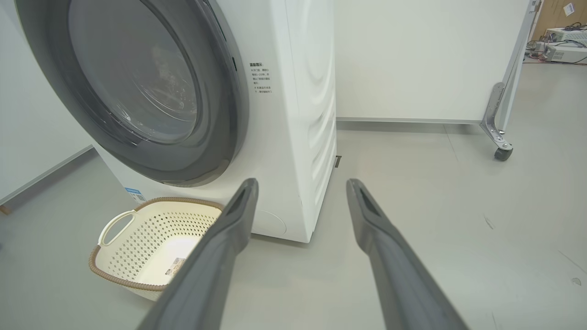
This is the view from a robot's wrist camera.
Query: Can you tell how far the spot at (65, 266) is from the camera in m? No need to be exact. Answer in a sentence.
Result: In this image, the depth of the spot at (65, 266) is roughly 0.67 meters.
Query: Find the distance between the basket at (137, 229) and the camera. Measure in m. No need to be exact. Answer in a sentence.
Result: The camera sees the basket at (137, 229) at a depth of 0.62 meters.
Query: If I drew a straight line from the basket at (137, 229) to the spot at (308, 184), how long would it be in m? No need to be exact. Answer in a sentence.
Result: The basket at (137, 229) and the spot at (308, 184) sit about 0.49 meters from each other.
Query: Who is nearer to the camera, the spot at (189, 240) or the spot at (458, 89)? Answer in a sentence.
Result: Between the spot at (458, 89) and the spot at (189, 240), the nearer to the camera turns out to be the spot at (189, 240).
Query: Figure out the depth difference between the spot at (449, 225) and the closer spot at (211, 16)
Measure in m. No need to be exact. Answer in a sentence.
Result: With the spot at (211, 16) set to zero depth, the spot at (449, 225) sits at 0.31 meters.
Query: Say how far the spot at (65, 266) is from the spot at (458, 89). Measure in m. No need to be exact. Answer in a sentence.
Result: The estimated distance from the spot at (458, 89) to the spot at (65, 266) is 1.49 meters.
